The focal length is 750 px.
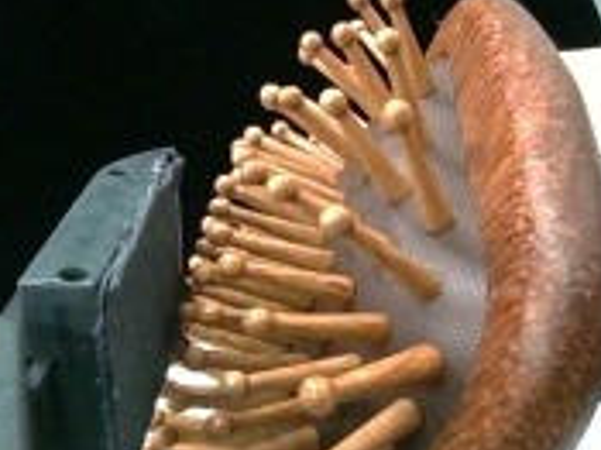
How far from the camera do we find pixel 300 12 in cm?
147.6

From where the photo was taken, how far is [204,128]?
141.1 cm

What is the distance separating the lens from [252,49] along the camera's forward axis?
1436 millimetres

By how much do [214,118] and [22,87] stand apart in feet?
1.175

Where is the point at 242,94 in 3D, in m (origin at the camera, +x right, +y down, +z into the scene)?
(-0.113, -0.256, 1.440)

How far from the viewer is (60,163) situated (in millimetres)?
1276

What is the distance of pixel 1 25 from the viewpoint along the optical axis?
118.4 cm

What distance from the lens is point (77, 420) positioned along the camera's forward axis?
0.081 metres

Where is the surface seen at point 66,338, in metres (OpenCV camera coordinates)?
(-0.024, 0.012, 0.078)

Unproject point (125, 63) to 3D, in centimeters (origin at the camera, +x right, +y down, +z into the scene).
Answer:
(-31.2, -28.9, 131.0)

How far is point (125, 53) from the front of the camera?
1.307 metres

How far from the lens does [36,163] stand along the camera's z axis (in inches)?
49.30

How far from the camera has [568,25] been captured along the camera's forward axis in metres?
1.474
